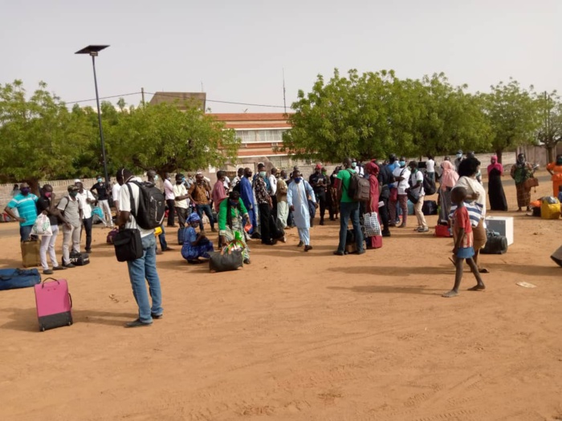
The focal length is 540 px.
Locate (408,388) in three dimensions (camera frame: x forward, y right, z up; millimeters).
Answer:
(4660, 1102, -1543)

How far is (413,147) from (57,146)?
69.5ft

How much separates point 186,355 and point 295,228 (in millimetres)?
10455

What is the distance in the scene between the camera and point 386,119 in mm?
31797

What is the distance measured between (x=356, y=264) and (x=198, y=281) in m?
2.95

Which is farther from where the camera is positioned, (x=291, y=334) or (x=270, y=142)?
(x=270, y=142)

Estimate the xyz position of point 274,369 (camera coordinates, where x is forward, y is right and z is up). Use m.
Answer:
(5.26, -0.06, -1.55)

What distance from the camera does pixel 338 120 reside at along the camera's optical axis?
31125mm

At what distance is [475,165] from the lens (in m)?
8.10

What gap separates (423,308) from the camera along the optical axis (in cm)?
695

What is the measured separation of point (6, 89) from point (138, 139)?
7330mm

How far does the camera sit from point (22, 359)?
6.01 metres

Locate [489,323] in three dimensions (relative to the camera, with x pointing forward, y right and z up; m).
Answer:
(6.20, 2.40, -1.30)

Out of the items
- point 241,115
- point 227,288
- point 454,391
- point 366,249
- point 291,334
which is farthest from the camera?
point 241,115

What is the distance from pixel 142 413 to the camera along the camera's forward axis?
4.49 m

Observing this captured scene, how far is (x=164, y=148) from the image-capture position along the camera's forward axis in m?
29.2

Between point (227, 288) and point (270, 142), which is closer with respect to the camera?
point (227, 288)

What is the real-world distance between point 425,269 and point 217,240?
20.2 ft

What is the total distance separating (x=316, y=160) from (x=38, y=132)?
16264 millimetres

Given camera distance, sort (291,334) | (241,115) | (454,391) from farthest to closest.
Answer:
1. (241,115)
2. (291,334)
3. (454,391)

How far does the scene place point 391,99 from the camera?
32188 millimetres

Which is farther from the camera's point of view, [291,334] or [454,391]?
[291,334]

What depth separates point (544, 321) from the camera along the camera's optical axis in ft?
20.3
